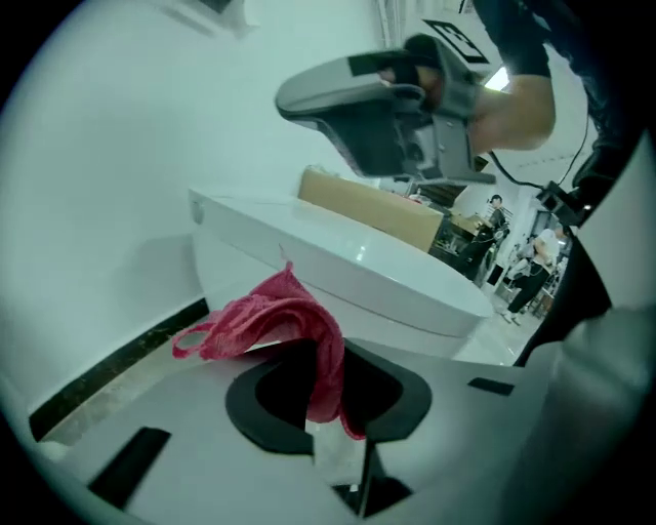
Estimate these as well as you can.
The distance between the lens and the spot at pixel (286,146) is 61.2 centimetres.
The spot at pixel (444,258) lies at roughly 260.7 centimetres from the camera.
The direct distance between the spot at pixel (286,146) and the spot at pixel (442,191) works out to 467.3 centimetres.
